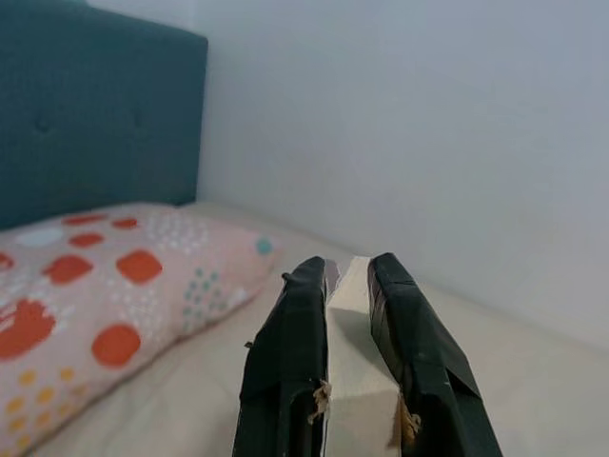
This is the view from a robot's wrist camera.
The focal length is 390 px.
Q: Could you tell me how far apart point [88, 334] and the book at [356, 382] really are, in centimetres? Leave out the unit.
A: 49.5
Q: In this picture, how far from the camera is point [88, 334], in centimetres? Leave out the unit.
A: 46.9
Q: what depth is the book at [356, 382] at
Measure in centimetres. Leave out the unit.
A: 7.1
